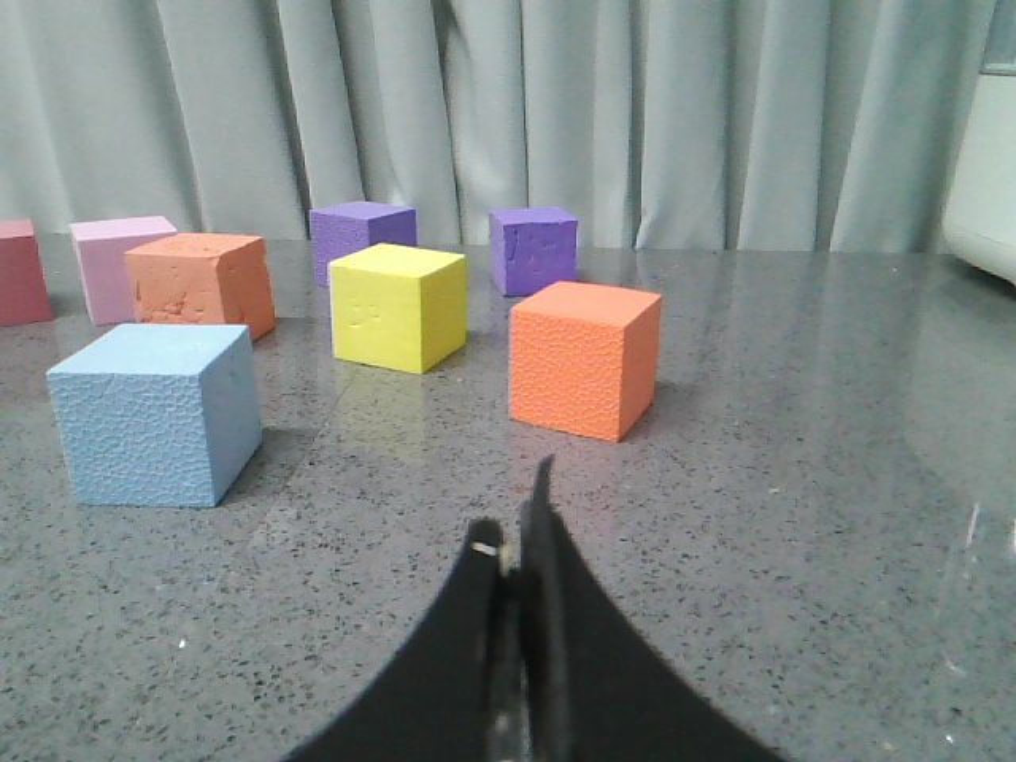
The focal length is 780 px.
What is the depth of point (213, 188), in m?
0.767
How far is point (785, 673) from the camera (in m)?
0.237
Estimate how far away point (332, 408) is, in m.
0.412
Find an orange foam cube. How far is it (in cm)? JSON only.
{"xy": [583, 337], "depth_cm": 36.6}
